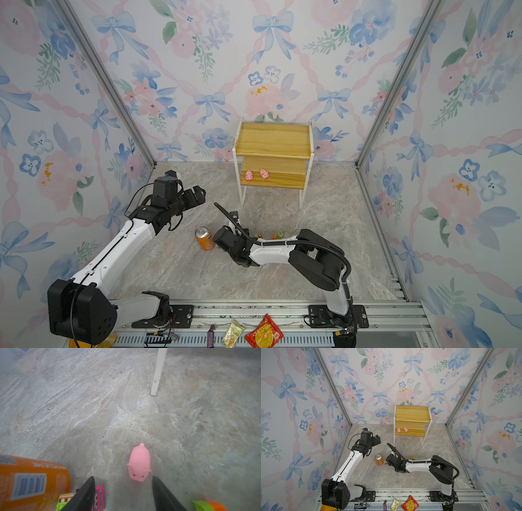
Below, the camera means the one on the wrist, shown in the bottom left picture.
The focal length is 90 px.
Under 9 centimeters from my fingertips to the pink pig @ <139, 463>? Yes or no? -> yes
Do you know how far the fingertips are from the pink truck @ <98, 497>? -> 5.5 centimeters
